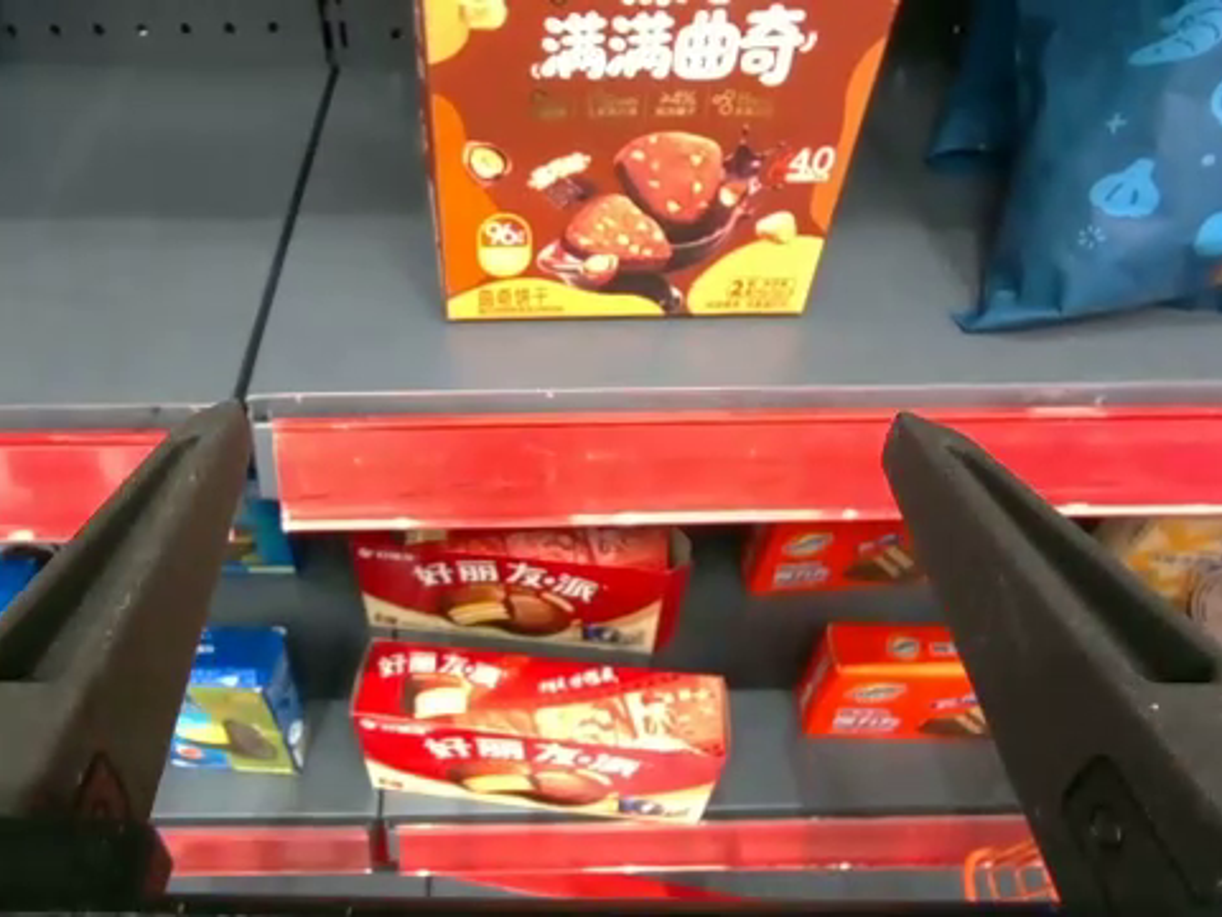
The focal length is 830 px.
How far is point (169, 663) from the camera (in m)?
0.093
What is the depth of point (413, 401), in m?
0.288
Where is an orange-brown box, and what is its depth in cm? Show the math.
Position in the image: (497, 727)
Opposite edges: (351, 713), (726, 753)
Apparent span = √((726 − 351)² + (753 − 713)²) = 377 px
Real span ≈ 23.4 cm
Distance = focal length × real span ÷ apparent span = 830 × 23.4 ÷ 377 = 51.5 cm
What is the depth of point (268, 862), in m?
0.605
